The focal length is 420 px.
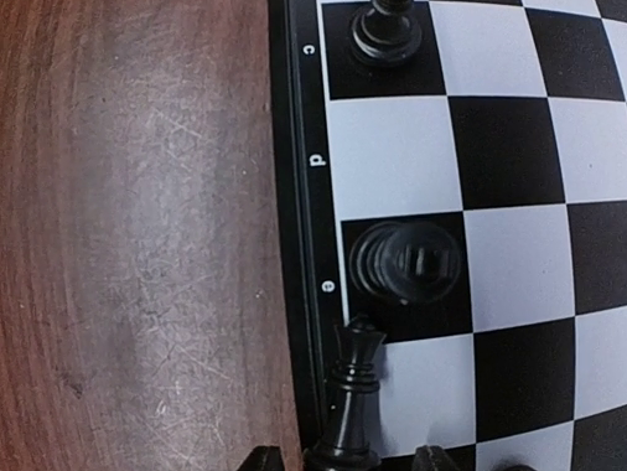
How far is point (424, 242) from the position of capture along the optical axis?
0.199ft

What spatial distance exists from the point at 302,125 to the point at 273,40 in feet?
0.091

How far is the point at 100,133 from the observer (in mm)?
125

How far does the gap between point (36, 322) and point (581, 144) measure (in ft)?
0.599

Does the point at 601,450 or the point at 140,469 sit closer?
the point at 601,450

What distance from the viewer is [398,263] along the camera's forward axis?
6.1cm

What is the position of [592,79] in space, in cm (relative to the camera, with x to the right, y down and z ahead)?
(8.6, -4.9, 10.4)

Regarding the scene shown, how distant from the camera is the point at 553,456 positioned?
97 mm

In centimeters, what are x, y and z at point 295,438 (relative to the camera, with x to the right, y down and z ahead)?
(-0.6, 6.0, 11.6)

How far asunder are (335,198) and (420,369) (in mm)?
48

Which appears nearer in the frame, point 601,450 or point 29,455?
point 601,450

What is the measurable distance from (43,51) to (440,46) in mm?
142

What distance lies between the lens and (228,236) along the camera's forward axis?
0.397 ft

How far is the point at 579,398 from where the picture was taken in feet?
0.320

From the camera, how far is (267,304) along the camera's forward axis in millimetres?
119

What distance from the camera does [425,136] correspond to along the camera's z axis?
0.341ft

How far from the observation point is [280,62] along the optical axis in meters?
0.108

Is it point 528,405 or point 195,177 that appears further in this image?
point 195,177

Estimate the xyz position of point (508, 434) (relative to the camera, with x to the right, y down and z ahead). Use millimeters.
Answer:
(53, 55, 98)

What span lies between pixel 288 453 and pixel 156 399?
4.4cm

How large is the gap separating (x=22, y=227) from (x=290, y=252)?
3.89 inches
